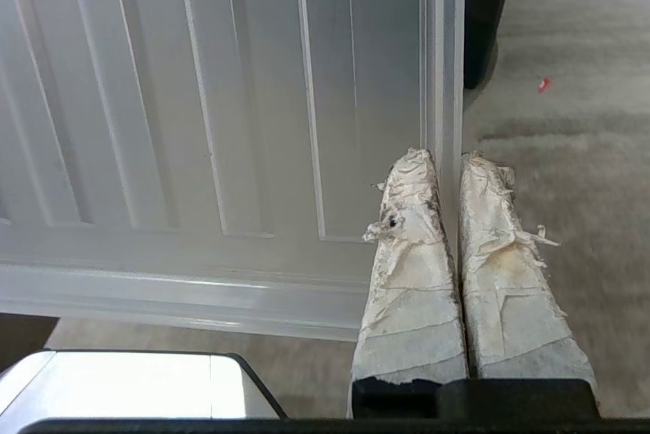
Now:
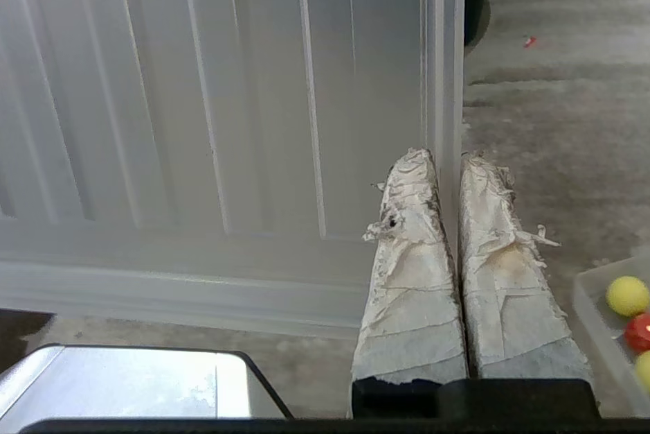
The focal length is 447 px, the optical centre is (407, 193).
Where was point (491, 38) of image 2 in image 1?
[501, 79]
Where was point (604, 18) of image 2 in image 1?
[625, 55]
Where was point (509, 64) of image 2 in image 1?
[522, 113]
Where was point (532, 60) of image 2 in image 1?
[548, 109]
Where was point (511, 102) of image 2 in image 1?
[527, 164]
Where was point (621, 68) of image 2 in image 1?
[649, 118]
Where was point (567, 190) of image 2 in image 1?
[599, 282]
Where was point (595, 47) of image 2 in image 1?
[618, 92]
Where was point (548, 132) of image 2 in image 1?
[572, 203]
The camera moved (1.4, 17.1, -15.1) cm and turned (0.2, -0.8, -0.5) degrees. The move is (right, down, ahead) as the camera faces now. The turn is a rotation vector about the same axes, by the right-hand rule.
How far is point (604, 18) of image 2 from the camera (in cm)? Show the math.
Match in image 1: (625, 55)
Lens distortion: small
Without the rotation = (625, 55) rotated by (-0.2, 0.8, 0.5) degrees = (634, 58)
Shift in y = 58 - 18 = 40 px
Pixels from centre = 58 - 193 = -135 px
Depth = (focal length * move down - pixels from centre * move ahead) / shift = (447 * 17.1 - (-135) * (-15.1)) / 40 = (7643.7 - 2038.5) / 40 = 5605.2 / 40 = 140.1 cm
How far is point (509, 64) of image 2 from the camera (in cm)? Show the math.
Match in image 1: (522, 113)
Lens distortion: small
Without the rotation = (522, 113) rotated by (-0.2, 0.8, 0.5) degrees = (529, 115)
Shift in y = 115 - 64 = 51 px
Pixels from centre = 115 - 193 = -78 px
Depth = (focal length * move down - pixels from centre * move ahead) / shift = (447 * 17.1 - (-78) * (-15.1)) / 51 = (7643.7 - 1177.8) / 51 = 6465.9 / 51 = 126.8 cm
